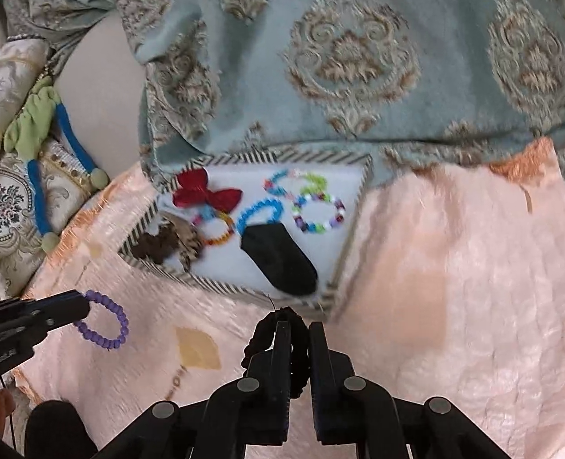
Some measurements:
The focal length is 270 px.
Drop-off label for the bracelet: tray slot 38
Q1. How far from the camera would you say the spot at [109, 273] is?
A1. The depth is 15.2 inches.

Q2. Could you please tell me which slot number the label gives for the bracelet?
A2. The label gives slot 38 for the bracelet.

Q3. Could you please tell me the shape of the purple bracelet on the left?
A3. A round ring

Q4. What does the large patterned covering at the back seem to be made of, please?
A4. Woven fabric

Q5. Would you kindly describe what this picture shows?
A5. A robot gripper holds a dark item above a peach-coloured cover, near a shallow tray of bracelets and hair accessories, while another gripper holds a purple beaded bracelet on the left.

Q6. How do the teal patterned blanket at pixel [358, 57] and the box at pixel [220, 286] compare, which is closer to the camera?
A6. The box sits closer.

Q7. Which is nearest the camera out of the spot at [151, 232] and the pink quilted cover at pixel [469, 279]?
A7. It looks like the pink quilted cover at pixel [469, 279] is nearer.

